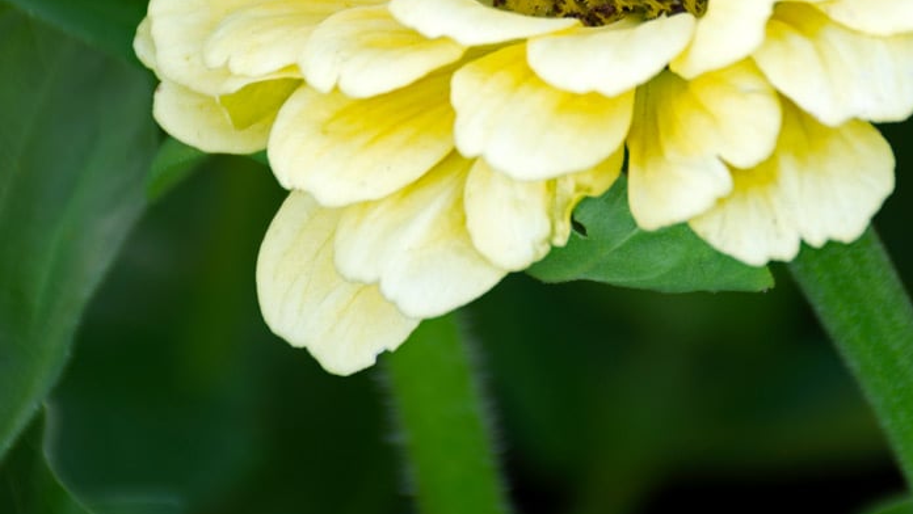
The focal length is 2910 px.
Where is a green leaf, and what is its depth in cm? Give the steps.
Pixel: (642, 253)
Opposite edges: (552, 251), (770, 279)
Size in pixels = sqrt((770 - 552)^2 + (279 - 251)^2) = 220 px
True size: about 1.4 cm
Distance = focal length * true size / size in pixels = 2910 * 1.4 / 220 = 18.5 cm
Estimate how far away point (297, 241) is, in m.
0.186
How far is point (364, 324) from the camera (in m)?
0.183
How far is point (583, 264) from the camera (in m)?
0.185
